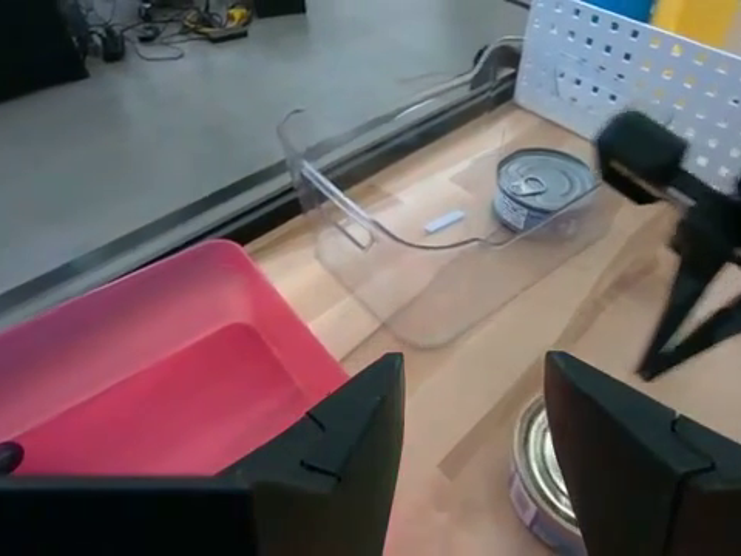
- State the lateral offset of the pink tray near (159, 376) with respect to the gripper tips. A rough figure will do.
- Best guess: 0.18 metres left.
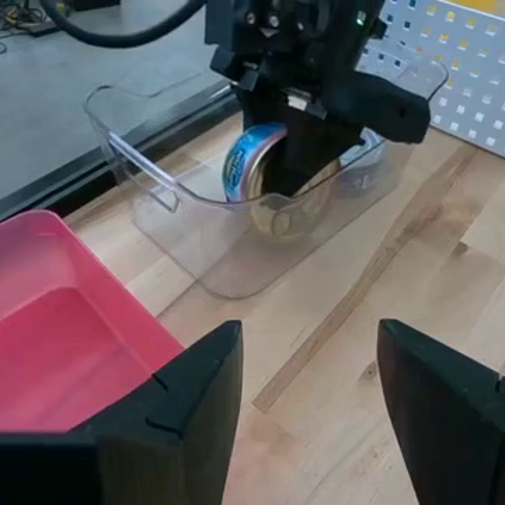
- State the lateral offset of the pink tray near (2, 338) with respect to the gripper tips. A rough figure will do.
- Best guess: 0.20 metres left.
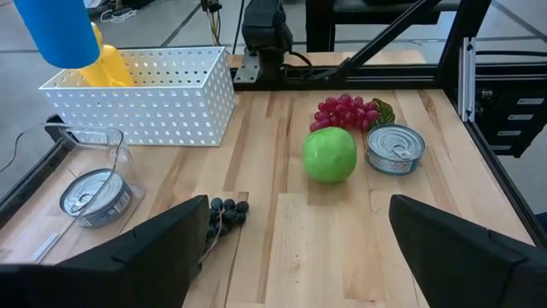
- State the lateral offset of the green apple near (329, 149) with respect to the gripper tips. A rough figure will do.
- Best guess: 0.06 metres right.
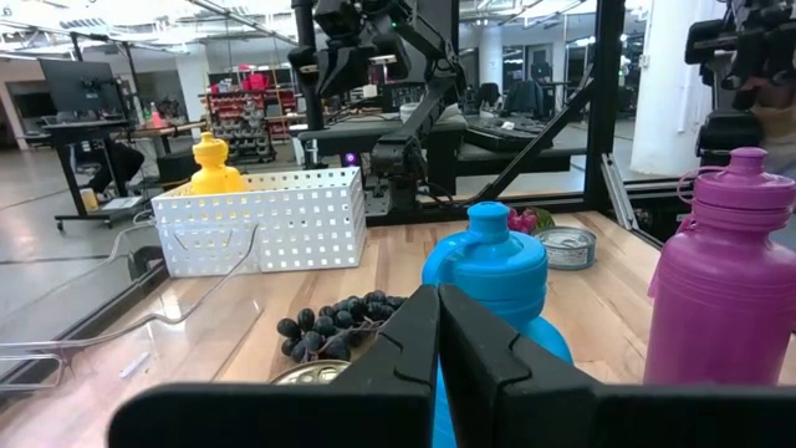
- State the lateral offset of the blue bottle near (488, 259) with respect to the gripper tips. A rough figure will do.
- Best guess: 0.03 metres right.
